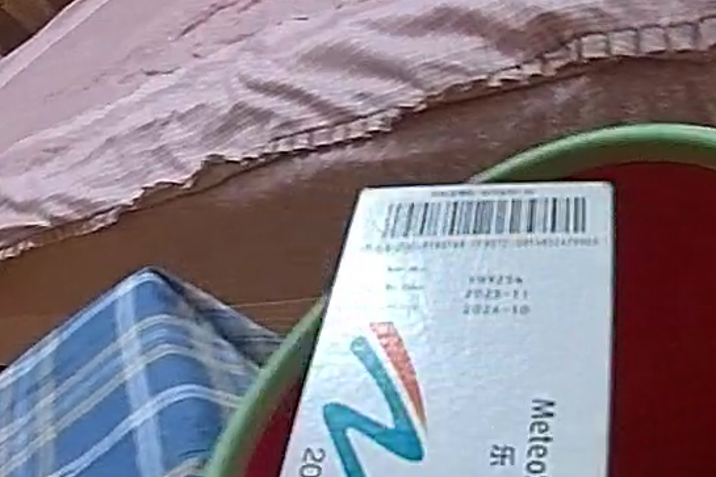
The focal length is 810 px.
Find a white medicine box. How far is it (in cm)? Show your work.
Pixel: (455, 439)
Endpoints: (294, 415), (610, 443)
Apparent size = sqrt((610 - 294)^2 + (443 - 415)^2) = 317 px
True size: about 4.8 cm
Depth = focal length * true size / apparent size = 810 * 4.8 / 317 = 12.3 cm
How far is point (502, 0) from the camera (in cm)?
69.6
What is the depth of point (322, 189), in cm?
82.2
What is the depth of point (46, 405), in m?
0.434
